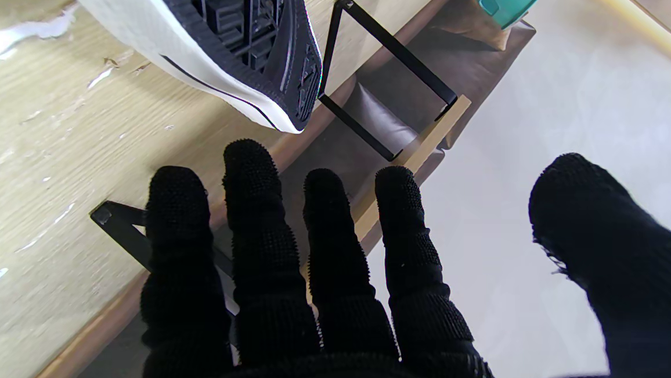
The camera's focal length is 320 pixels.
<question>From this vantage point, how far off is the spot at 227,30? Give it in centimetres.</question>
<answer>~10.1 centimetres</answer>
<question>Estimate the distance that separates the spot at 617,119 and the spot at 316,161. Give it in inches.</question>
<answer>~23.8 inches</answer>
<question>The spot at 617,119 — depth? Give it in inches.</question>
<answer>~24.0 inches</answer>
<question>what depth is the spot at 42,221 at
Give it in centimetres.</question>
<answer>~19.8 centimetres</answer>
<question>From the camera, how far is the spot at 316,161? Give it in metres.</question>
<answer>~0.513 metres</answer>
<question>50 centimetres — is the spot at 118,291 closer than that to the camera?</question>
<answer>Yes</answer>
